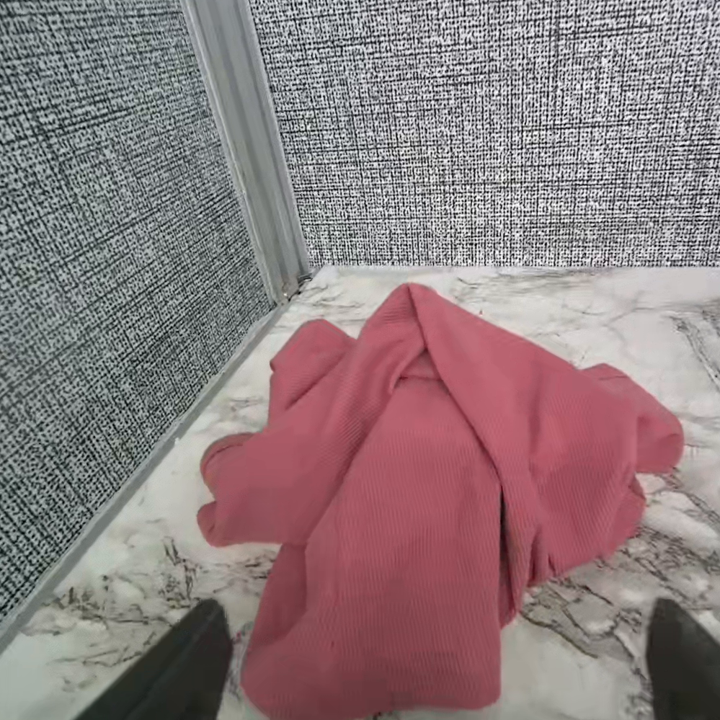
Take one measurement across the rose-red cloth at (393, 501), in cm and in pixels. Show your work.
Physical span ~ 14.6 cm
Edge pixels: (270, 401), (520, 605)
Span in pixels = sqrt((520 - 270)**2 + (605 - 401)**2) = 323 px
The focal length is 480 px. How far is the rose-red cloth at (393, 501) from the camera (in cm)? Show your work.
Distance from the camera = focal length * physical span / span in pixels = 480 * 14.6 / 323 = 21.7 cm
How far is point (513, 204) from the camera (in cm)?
48.3
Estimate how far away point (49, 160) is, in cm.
31.0
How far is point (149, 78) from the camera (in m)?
0.39
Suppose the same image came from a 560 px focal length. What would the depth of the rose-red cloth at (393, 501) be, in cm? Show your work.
Distance from the camera = focal length * physical span / span in pixels = 560 * 14.6 / 323 = 25.3 cm
